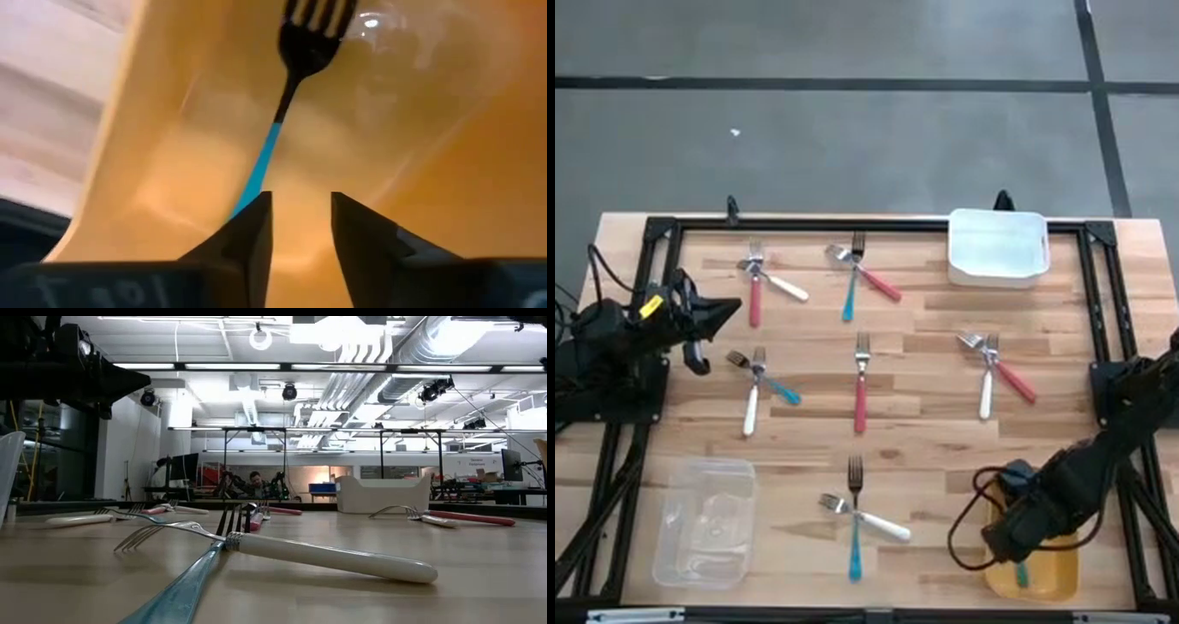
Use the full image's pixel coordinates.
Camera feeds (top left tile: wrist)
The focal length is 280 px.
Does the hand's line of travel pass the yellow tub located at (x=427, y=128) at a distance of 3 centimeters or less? Nope.
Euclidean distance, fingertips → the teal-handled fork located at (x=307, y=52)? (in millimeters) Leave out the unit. 62
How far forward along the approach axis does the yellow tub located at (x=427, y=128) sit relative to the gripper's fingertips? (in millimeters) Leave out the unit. 33
